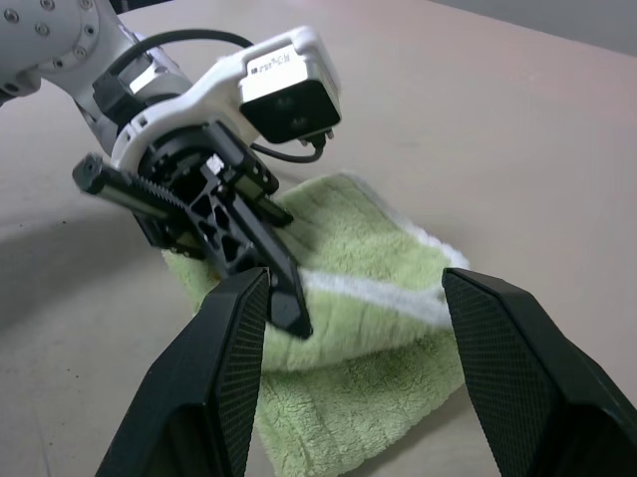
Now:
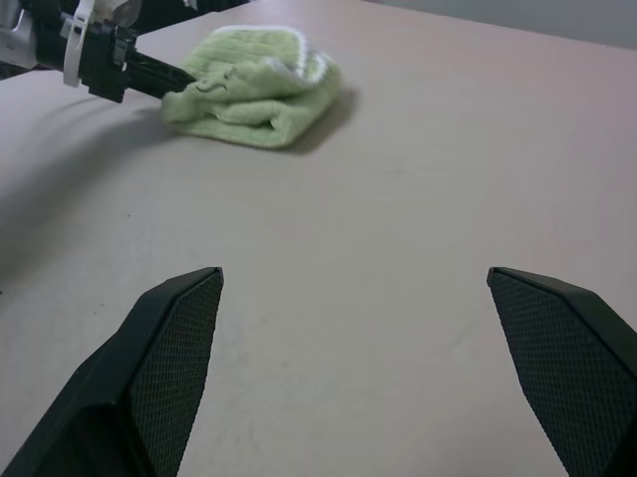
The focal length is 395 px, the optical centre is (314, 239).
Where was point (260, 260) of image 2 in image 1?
hidden
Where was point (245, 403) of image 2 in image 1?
hidden
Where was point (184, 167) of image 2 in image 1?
hidden
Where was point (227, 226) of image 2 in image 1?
hidden
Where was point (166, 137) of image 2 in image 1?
hidden
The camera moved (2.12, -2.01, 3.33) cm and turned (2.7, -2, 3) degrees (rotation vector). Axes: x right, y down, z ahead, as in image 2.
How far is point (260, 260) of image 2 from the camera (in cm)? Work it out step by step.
Match in image 1: hidden, so can't triangulate
Estimated depth ≈ 25.3 cm
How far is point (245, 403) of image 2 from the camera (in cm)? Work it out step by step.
Match in image 1: hidden, so can't triangulate
Estimated depth ≈ 18.6 cm
